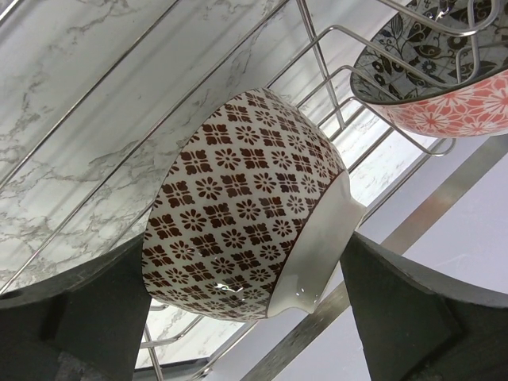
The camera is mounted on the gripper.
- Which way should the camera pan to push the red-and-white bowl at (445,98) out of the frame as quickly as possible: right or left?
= left
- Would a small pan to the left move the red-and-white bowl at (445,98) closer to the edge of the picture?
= yes
